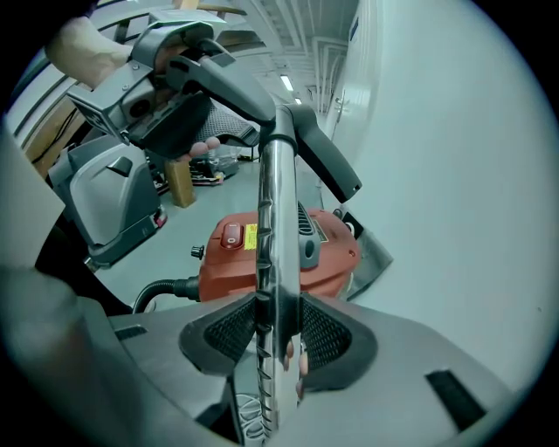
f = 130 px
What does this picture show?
A gripper around a shiny metal tube in a room with a red vacuum cleaner and a grey machine on the floor.
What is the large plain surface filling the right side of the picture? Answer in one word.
Wall
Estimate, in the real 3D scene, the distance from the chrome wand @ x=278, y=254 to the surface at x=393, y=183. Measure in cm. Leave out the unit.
34.6
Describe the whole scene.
A shiny metal tube stands upright between the two dark pads of a gripper, with a red vacuum cleaner on the floor behind it. A hand holds a grey and black handle at the upper left, and a grey machine stands on the floor to the left. A pale wall fills the right side, and a lit ceiling lamp shows at the top.
